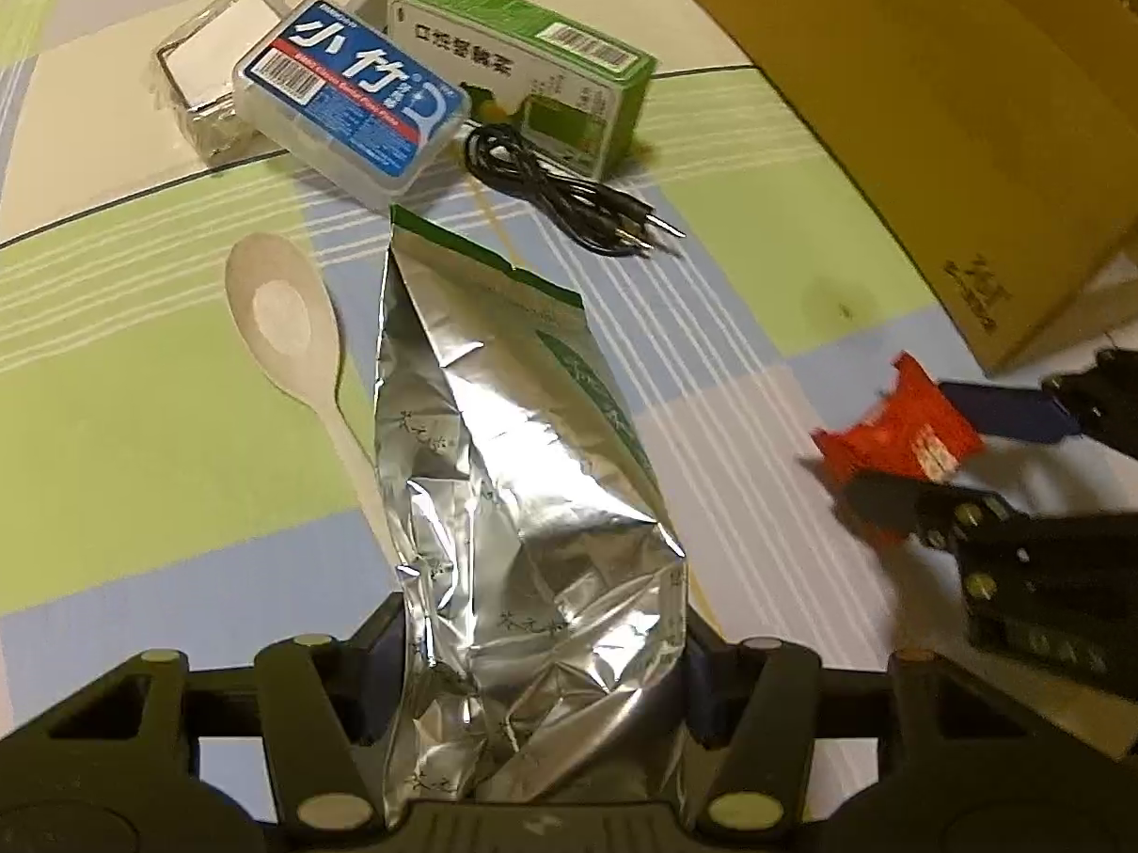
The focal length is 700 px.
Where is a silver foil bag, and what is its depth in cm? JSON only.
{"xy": [542, 561], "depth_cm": 13.2}
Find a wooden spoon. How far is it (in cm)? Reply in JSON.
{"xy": [275, 290], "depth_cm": 23.7}
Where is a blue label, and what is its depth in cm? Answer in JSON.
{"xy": [374, 99], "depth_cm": 23.4}
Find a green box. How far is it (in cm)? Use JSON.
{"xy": [531, 69], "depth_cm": 24.8}
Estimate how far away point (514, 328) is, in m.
0.158
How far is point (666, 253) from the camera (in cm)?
26.9
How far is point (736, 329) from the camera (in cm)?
25.6
